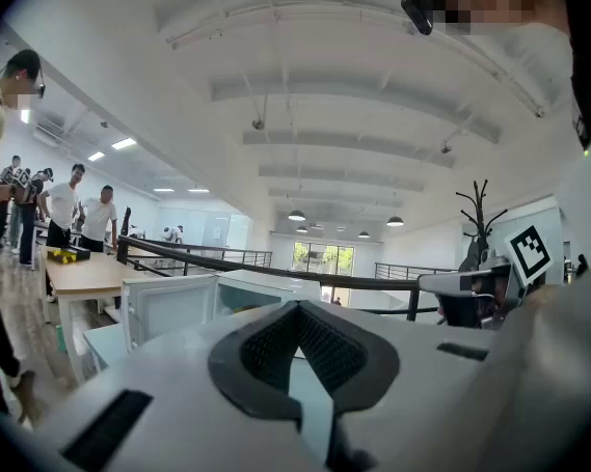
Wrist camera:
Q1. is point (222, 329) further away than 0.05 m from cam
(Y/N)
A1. Y

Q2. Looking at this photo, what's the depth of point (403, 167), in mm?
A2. 3679

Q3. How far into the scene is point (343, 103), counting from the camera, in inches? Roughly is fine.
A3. 89

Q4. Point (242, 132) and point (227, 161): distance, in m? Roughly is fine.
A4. 0.84

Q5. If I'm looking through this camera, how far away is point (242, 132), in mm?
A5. 3212

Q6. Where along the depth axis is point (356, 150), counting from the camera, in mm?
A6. 3474

